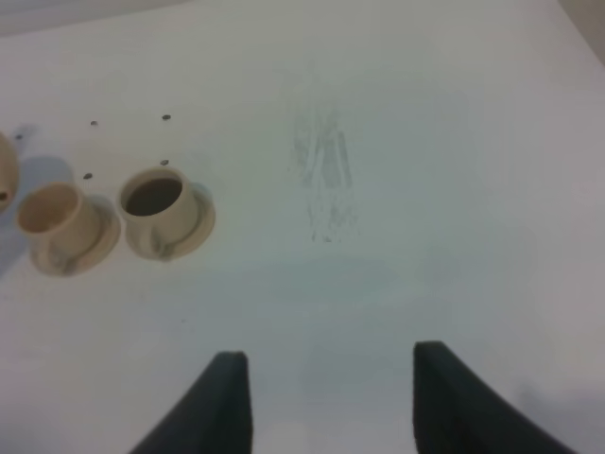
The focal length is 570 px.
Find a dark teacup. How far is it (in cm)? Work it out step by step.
Position in the image: (156, 200)
Edge pixels: (140, 174), (175, 246)
Size in pixels = √((175 - 140)² + (246 - 174)²) = 80 px
Physical size ≈ 6.5 cm
Distance = focal length · physical size / size in pixels = 570 · 6.5 / 80 = 46.3 cm
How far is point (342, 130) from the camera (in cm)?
52.6
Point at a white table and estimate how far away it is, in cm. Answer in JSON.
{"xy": [406, 218], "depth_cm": 45.2}
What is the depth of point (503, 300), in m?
0.397
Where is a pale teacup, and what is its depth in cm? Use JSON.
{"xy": [52, 213], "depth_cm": 47.2}
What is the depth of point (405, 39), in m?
0.600
